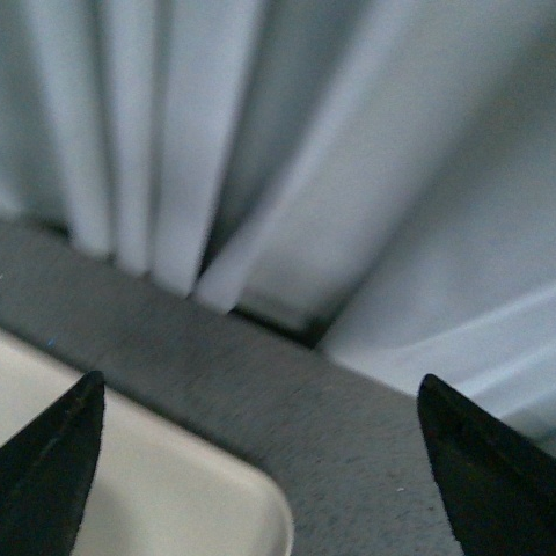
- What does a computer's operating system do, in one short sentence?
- It manages the computer's hardware and lets other programs run on it.
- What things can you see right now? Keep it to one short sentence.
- I can see a cream tray-like object, a dark grey speckled surface, pale hanging fabric and two black gripper fingers.
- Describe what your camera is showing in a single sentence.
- A cream object with a rounded corner, which looks like a tray, lies on a dark surface in front of pale, folded fabric, with the black tips of my gripper at either side.
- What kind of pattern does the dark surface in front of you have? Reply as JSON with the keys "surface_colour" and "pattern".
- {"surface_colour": "dark grey", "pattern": "speckled"}
- fingertips to the point at [202, 499] under 5 inches? Answer yes or no.
- No
